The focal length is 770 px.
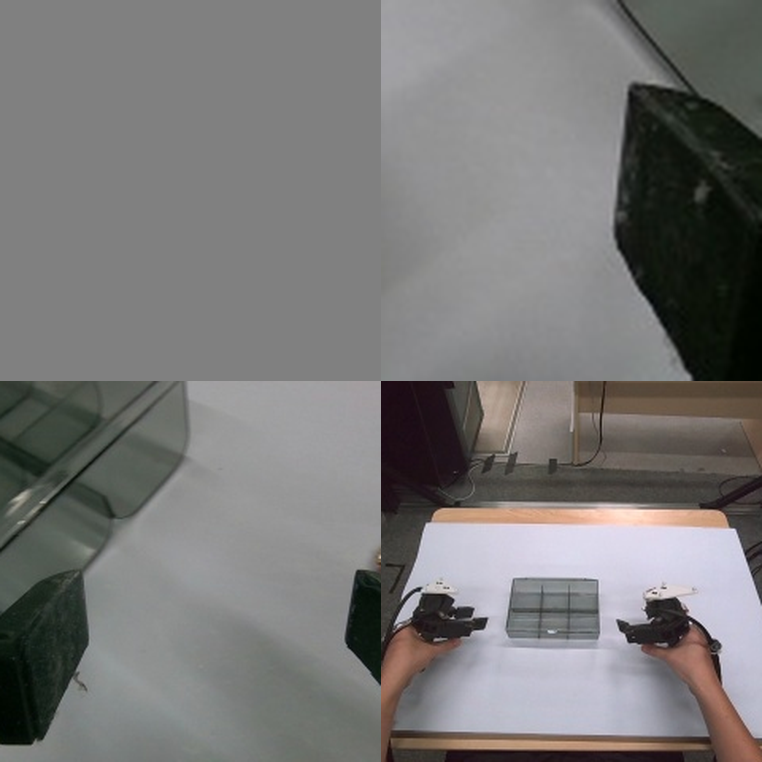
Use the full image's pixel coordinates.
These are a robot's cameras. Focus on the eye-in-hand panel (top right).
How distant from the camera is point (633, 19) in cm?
15.9

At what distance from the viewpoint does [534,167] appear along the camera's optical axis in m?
0.142

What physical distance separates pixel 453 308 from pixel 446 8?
5.7 cm

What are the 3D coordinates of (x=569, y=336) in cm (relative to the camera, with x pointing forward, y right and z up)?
(13.5, -0.1, -2.5)

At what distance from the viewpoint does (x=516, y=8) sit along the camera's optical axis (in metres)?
0.151

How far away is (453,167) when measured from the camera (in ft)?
0.446

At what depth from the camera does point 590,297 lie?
0.456ft

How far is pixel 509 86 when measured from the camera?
145 millimetres

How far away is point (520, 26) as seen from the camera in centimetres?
15.0

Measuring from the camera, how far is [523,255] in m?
0.136

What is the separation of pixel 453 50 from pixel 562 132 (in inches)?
1.01

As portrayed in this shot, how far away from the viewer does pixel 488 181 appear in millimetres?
138

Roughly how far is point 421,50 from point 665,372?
0.234 ft

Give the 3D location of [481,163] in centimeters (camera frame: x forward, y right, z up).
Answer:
(13.8, -1.6, 0.5)

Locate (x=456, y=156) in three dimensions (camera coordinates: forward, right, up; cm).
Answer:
(13.7, -2.1, 0.6)

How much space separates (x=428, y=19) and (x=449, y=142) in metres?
0.025
